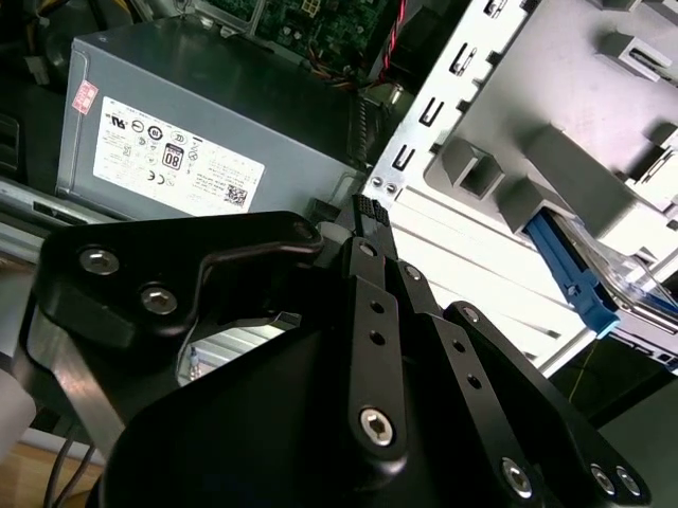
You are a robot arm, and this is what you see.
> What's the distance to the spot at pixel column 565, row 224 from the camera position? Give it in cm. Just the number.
32.1
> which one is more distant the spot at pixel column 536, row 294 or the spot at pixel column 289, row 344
spot at pixel column 536, row 294
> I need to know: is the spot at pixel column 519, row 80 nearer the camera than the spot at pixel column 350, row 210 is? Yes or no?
No.
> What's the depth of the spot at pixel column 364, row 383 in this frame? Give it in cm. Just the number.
7.1
